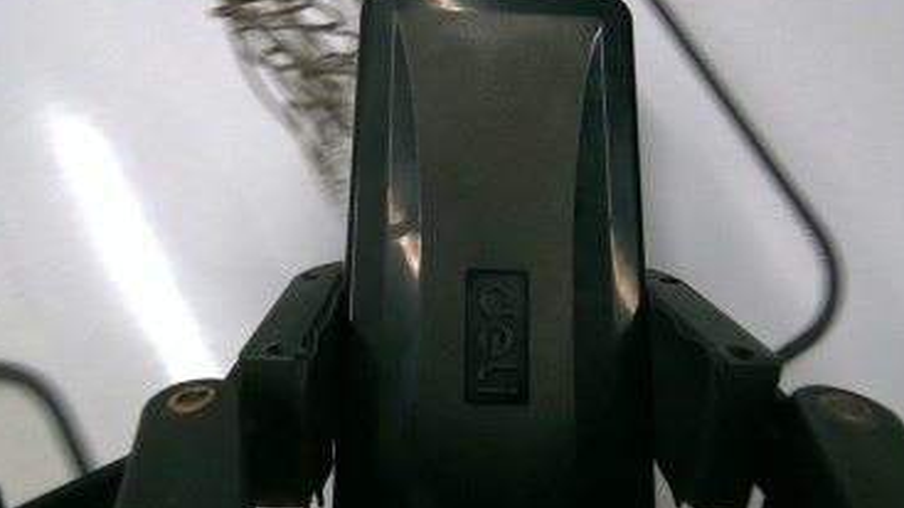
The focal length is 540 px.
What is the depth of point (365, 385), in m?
0.075
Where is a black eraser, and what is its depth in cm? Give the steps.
Location: (493, 272)
Edge pixels: (347, 269), (640, 272)
Apparent size = √((640 − 347)² + (272 − 269)²) = 293 px
True size ≈ 4.3 cm
Depth = focal length × true size / apparent size = 540 × 4.3 / 293 = 7.9 cm
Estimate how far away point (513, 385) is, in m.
0.074
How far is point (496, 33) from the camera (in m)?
0.084
